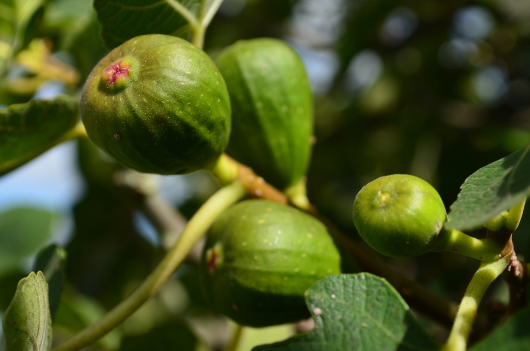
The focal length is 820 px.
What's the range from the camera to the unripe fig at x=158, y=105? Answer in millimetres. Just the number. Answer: 221
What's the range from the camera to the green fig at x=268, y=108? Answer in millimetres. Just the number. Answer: 283
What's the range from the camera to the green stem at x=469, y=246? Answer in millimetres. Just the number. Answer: 216
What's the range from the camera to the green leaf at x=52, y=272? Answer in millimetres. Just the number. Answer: 258
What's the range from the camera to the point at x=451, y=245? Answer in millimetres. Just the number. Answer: 216
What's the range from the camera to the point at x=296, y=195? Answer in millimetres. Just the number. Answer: 286
